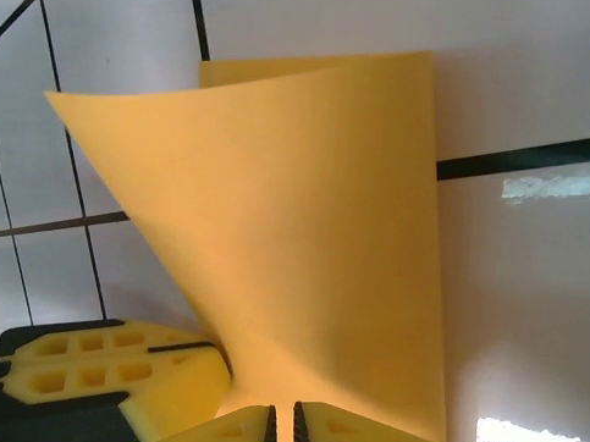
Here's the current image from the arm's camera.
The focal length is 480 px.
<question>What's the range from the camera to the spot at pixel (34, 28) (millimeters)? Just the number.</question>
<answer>215</answer>
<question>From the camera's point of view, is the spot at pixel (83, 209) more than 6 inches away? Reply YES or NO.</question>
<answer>YES.</answer>
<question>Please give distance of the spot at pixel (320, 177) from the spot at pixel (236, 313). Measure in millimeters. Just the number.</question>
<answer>53</answer>
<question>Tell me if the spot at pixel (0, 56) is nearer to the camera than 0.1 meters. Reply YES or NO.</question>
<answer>NO.</answer>
